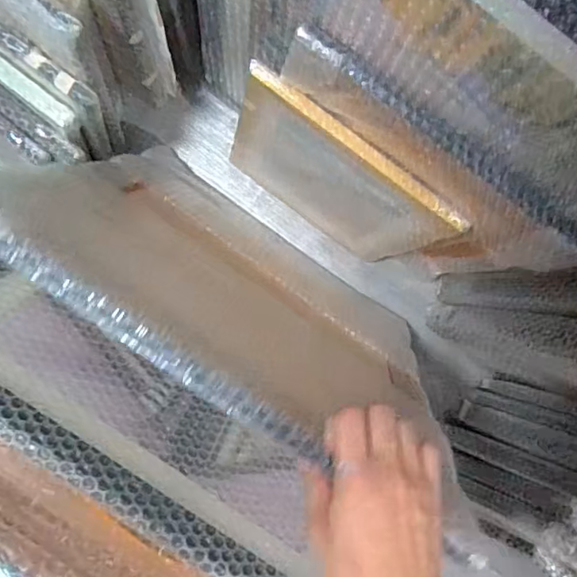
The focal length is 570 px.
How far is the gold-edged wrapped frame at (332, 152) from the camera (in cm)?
72.1
